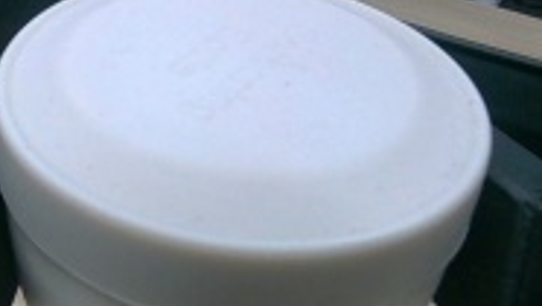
the surface at <359, 39> / the white-lidded jar at <240, 182> distance (mm) ... 30
the surface at <74, 36> depth from viewpoint (mm) ... 72
camera range to the white-lidded jar at <240, 182> (mm) ... 59
the surface at <68, 135>-the surface at <359, 39> closer to camera ... surface at <68, 135>
the surface at <406, 298> z-depth (mm) ... 67
the surface at <491, 228> camera range (mm) ... 80
